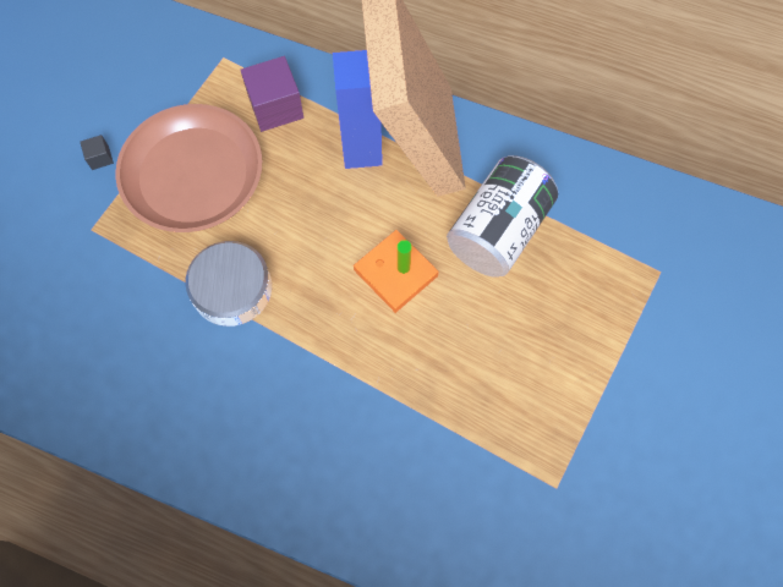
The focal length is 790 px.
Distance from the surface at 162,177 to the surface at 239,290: 0.18 metres
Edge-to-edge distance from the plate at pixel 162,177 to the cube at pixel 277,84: 0.01 metres
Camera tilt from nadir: 21°
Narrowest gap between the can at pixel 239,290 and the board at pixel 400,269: 0.09 metres
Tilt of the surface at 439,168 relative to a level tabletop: 90°
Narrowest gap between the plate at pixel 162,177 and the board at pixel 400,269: 0.13 metres
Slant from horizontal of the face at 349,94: 88°
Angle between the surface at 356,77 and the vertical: 90°
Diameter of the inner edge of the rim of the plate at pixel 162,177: 0.15 metres
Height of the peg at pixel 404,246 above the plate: 0.05 metres
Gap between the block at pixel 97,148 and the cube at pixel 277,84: 0.17 metres
